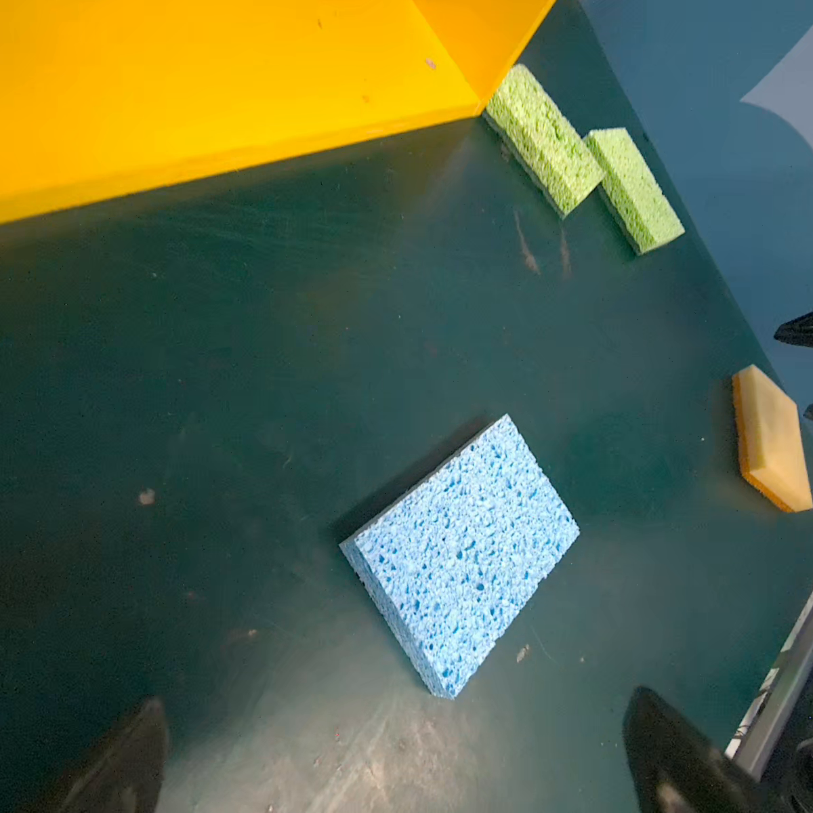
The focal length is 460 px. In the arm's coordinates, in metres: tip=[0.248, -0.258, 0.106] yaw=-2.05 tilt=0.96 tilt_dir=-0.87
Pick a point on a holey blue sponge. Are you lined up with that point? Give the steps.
Holey blue sponge: pixel (452, 557)
Going straight down, the gripper lands at: (267, 683)
Error right in the image ≈ 0.075 m
Error up in the image ≈ 0.047 m
Image right, in the arm's axes = (cos(yaw), sin(yaw)) = (cos(-2.05), sin(-2.05)) = (-0.461, -0.887)
Image up, in the arm's axes = (-sin(yaw), cos(yaw)) = (0.887, -0.461)
Move = error right · image right + error up · image up = 0.075 · (-0.461, -0.887) + 0.047 · (0.887, -0.461) = (0.007, -0.088) m
Target = tip + move = (0.248, -0.258) + (0.007, -0.088) = (0.255, -0.346) m
Distance to move = √(0.007² + (-0.088)²) = 0.088 m
Lined up (within 0.02 m)? 0.088 ≥ 0.02, so no
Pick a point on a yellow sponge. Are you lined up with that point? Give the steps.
Yellow sponge: pixel (772, 461)
Going straight down, the gripper lands at: (267, 683)
Error right in the image ≈ 0.410 m
Error up in the image ≈ 0.145 m
Image right, in the arm's axes = (cos(yaw), sin(yaw)) = (cos(-2.05), sin(-2.05)) = (-0.461, -0.887)
Image up, in the arm's axes = (-sin(yaw), cos(yaw)) = (0.887, -0.461)
Move = error right · image right + error up · image up = 0.410 · (-0.461, -0.887) + 0.145 · (0.887, -0.461) = (-0.060, -0.431) m
Target = tip + move = (0.248, -0.258) + (-0.060, -0.431) = (0.188, -0.689) m
Distance to move = √((-0.060)² + (-0.431)²) = 0.435 m
Lined up (within 0.02 m)? 0.435 ≥ 0.02, so no
